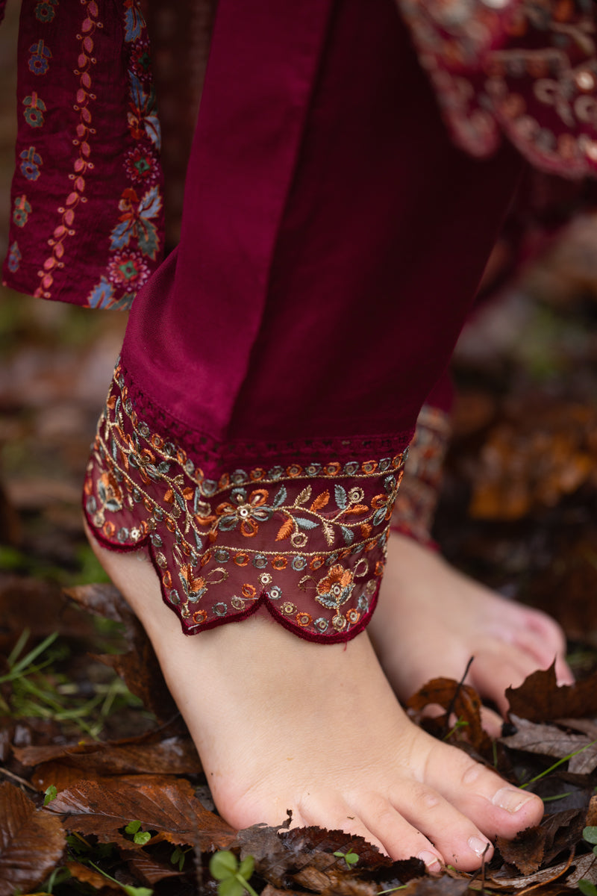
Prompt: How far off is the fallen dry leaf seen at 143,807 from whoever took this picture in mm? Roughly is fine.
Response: about 448 millimeters

